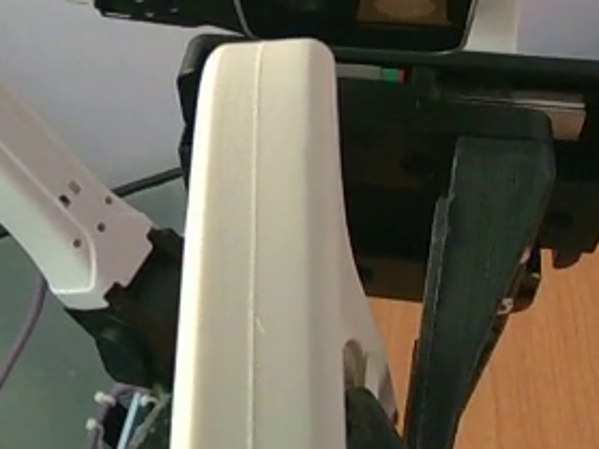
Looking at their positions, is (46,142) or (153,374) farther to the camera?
(153,374)

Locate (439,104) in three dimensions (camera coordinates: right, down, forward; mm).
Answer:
(29, -26, 178)

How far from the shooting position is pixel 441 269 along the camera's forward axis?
165mm

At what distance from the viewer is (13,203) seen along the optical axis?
479 mm

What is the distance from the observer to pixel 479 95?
7.34 inches

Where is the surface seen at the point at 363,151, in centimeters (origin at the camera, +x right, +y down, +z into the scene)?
(1.4, -1.6, 18.4)

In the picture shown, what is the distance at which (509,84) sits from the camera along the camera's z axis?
0.611ft

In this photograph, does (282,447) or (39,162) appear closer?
(282,447)

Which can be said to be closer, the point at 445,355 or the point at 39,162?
the point at 445,355

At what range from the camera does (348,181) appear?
195 mm

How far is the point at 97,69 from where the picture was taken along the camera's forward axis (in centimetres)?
83.3

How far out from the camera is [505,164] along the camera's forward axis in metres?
0.171

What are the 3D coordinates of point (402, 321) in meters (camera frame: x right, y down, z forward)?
(0.071, 0.066, 0.599)

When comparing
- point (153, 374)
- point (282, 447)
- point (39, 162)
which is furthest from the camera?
point (153, 374)

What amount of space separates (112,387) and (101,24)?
13.44 inches

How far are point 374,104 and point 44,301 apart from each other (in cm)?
72.8

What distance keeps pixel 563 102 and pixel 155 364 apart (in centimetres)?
41.0

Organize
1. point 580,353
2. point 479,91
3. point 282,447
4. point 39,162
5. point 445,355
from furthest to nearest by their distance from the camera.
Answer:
point 580,353 → point 39,162 → point 479,91 → point 445,355 → point 282,447

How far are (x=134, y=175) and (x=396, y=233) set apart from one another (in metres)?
0.748

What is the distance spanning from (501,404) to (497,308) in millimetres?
375

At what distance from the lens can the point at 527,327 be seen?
54.9 centimetres

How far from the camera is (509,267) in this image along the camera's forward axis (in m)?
0.165

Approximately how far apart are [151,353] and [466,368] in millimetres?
405
